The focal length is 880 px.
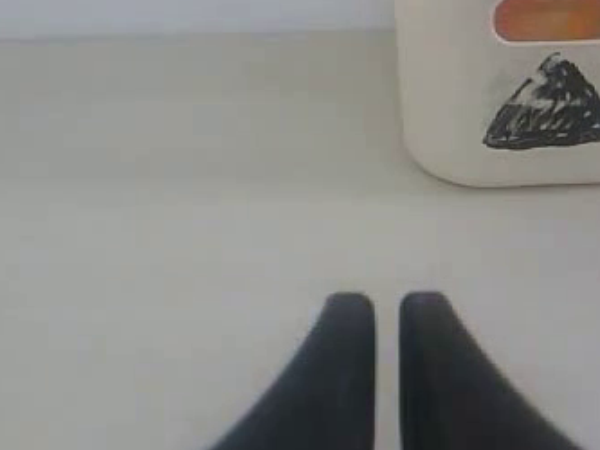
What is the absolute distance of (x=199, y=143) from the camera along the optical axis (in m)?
0.558

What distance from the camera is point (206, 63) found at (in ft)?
2.148

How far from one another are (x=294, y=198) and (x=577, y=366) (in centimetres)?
18.8

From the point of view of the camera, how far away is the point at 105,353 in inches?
16.16

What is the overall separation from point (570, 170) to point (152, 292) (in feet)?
0.752

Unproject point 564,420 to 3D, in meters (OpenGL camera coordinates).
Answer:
(0.106, -0.078, -0.355)

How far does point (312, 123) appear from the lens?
56.9 centimetres

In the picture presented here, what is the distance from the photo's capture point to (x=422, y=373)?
0.094m

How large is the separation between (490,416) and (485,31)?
365 mm

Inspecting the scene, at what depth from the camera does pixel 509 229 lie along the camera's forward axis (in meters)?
0.460

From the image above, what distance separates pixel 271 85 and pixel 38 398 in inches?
11.60

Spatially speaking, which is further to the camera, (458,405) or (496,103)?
(496,103)

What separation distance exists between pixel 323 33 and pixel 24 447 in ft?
1.361

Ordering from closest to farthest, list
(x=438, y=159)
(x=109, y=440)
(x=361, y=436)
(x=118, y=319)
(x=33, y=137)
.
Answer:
(x=361, y=436), (x=109, y=440), (x=118, y=319), (x=438, y=159), (x=33, y=137)

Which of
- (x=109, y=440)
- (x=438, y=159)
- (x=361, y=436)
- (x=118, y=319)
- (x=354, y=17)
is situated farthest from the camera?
(x=354, y=17)

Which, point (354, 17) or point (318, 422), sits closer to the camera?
point (318, 422)

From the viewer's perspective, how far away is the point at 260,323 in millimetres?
417

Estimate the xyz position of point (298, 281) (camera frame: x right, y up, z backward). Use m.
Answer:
(-0.001, -0.027, -0.439)

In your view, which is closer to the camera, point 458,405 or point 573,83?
point 458,405

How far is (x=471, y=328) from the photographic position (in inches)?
15.86

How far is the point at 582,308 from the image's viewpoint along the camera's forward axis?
1.331 ft

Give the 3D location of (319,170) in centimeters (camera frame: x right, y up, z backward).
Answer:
(1.2, 3.2, -52.2)

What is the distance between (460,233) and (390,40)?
256mm
